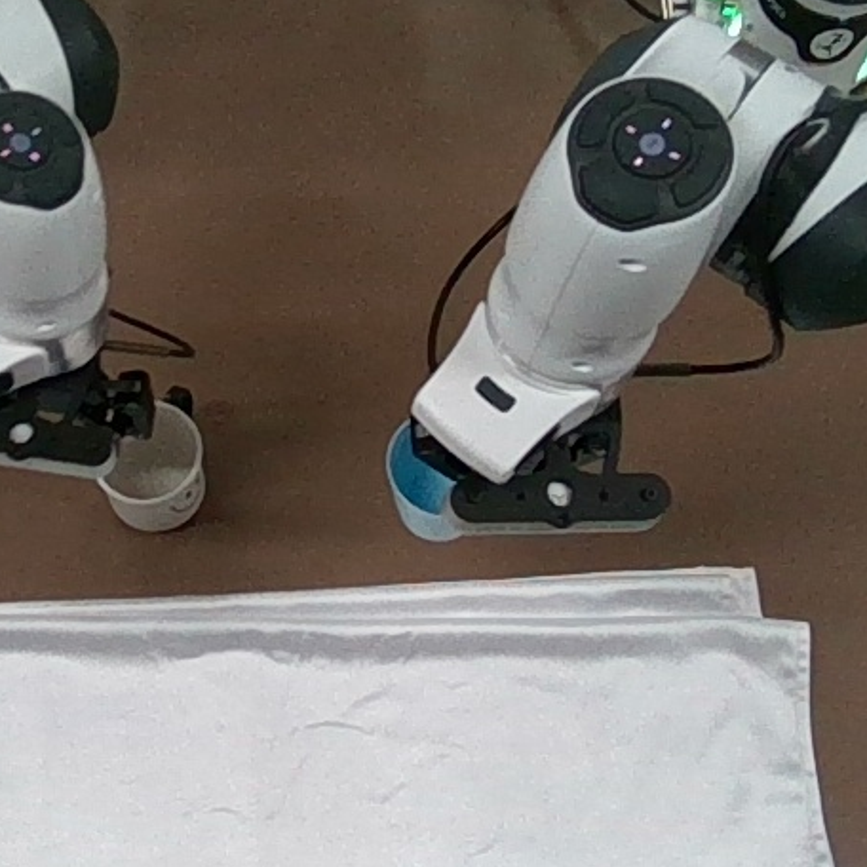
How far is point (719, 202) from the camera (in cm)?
51.7
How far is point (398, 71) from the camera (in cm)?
127.6
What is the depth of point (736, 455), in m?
1.136
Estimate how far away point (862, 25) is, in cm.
113.0
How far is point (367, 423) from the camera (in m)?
1.155
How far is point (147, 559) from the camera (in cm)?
111.4
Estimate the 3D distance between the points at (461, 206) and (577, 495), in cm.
64.2
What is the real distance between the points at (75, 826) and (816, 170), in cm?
74.4
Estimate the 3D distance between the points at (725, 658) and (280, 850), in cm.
40.7
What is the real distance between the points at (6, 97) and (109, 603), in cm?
52.9
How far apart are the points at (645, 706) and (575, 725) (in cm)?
6.3
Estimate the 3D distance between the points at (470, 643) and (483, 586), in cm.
5.3
